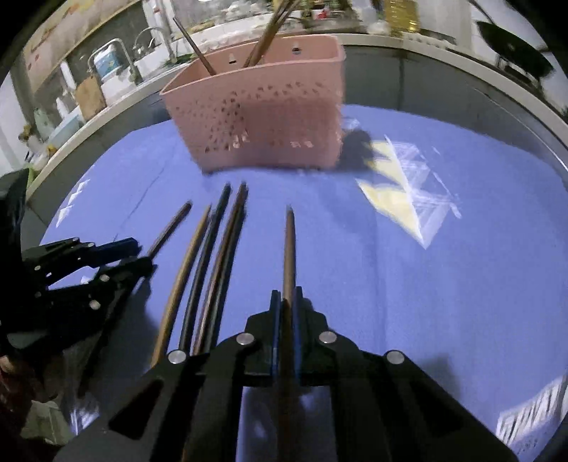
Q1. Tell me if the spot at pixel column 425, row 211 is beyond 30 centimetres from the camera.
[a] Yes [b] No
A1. [b]

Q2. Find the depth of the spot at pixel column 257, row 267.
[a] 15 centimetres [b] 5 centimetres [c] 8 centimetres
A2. [a]

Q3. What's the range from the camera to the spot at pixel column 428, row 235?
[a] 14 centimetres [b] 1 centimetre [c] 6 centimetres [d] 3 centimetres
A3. [a]

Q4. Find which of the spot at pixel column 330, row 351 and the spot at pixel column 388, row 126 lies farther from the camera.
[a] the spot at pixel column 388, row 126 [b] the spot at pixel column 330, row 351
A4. [a]

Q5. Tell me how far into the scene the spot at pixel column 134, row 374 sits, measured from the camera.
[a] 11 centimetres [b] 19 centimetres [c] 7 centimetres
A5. [a]

